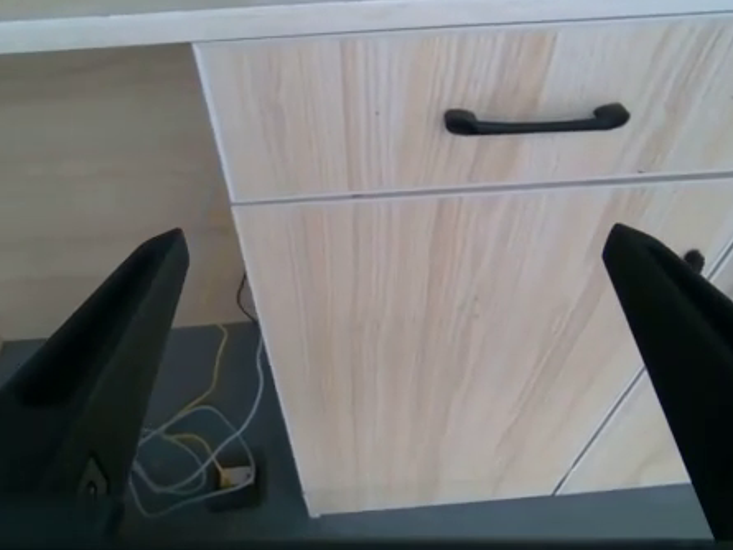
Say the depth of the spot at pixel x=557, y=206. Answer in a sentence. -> The depth is 43.5 cm.
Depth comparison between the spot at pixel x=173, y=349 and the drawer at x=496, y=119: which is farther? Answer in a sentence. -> The spot at pixel x=173, y=349 is further away.
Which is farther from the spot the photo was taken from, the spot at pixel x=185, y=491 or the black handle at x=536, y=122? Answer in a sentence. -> The more distant is the spot at pixel x=185, y=491.
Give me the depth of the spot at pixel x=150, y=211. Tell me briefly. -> Maybe 106.3 cm.
